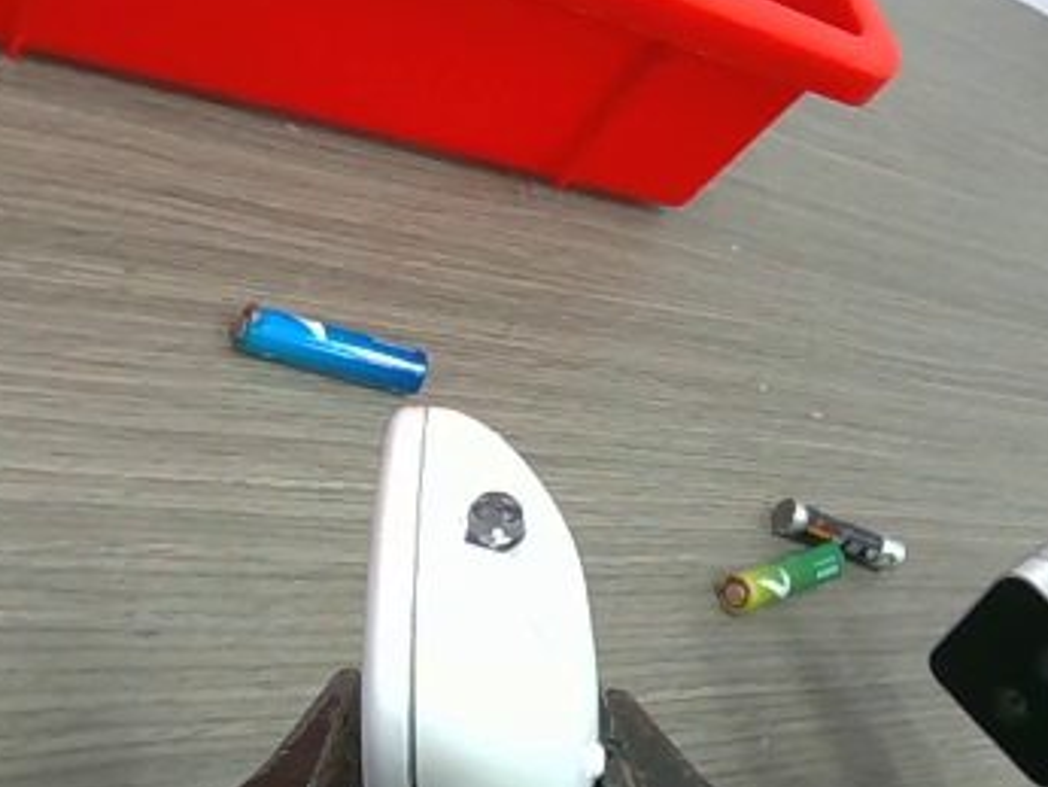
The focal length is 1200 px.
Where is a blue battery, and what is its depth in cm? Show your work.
Location: (274, 335)
Edge pixels: (238, 325), (426, 374)
Size in pixels = √((426 - 238)² + (374 - 325)²) = 194 px
Physical size ≈ 4.3 cm
Depth = focal length × physical size / size in pixels = 1200 × 4.3 / 194 = 26.6 cm
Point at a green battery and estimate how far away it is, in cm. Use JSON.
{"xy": [751, 587], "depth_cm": 29.4}
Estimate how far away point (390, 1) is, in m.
0.260
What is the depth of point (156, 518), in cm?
22.5
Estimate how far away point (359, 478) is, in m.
0.256
